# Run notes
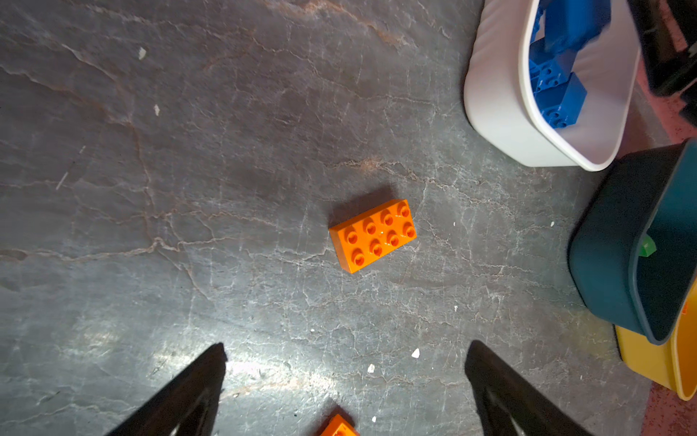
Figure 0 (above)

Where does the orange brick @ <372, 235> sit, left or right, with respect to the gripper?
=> right
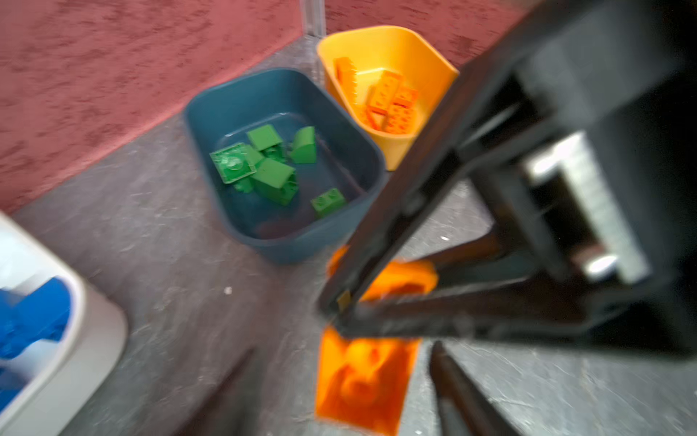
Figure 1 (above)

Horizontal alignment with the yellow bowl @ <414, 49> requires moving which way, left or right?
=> right
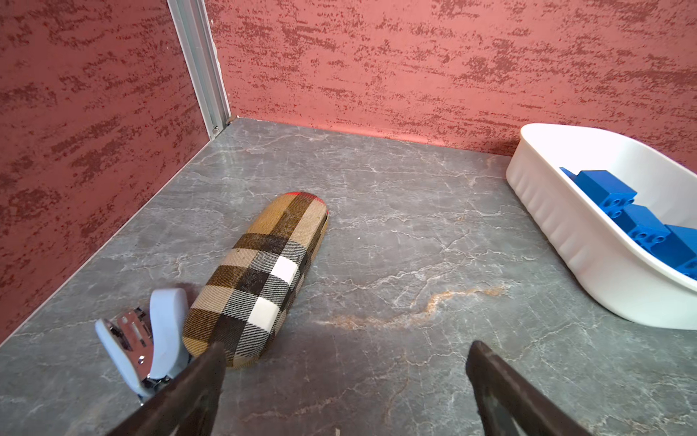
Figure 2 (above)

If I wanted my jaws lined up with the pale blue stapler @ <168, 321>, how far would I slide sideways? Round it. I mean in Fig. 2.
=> 11 cm left
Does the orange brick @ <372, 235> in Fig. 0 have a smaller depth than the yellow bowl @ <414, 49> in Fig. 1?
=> yep
